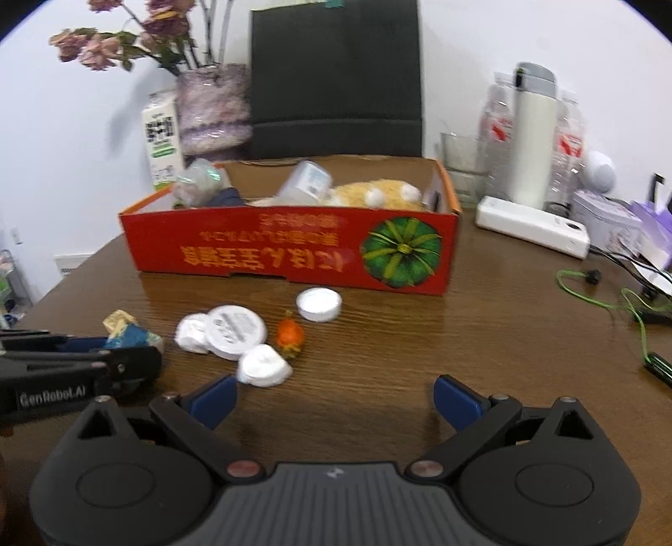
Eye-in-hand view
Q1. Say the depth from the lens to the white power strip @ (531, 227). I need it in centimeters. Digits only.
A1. 32

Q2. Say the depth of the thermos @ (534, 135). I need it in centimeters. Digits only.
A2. 31

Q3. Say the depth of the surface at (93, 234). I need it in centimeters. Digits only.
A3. 73

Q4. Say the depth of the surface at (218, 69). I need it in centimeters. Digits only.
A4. 35

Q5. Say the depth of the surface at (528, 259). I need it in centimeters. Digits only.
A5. 29

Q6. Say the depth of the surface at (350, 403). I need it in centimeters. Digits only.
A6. 17

